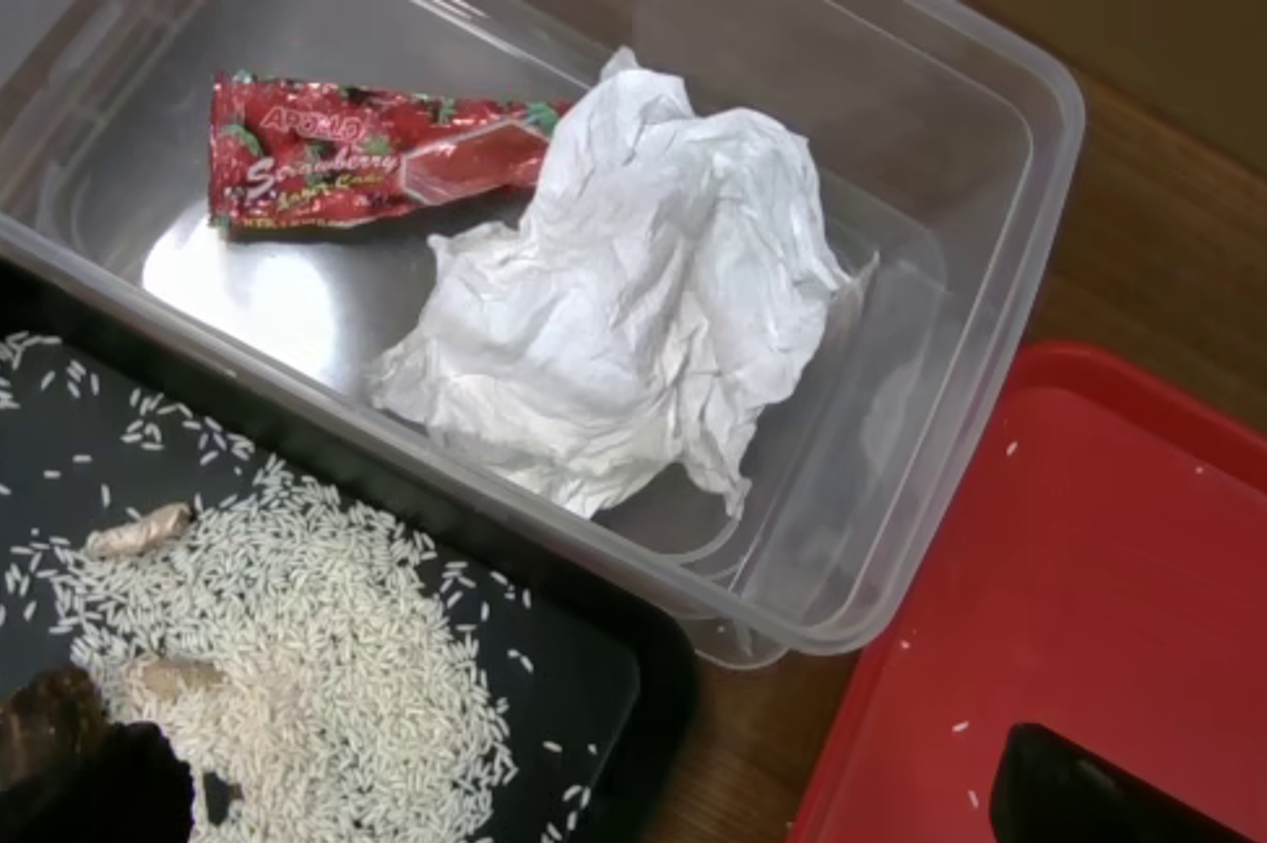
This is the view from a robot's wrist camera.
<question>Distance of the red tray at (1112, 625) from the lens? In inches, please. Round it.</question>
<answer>12 in.</answer>
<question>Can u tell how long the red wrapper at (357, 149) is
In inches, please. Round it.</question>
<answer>4 in.</answer>
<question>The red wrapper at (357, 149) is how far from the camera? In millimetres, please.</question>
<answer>303 mm.</answer>
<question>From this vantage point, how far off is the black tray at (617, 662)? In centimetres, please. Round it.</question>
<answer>29 cm.</answer>
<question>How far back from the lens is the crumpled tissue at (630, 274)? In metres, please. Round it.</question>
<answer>0.27 m.</answer>
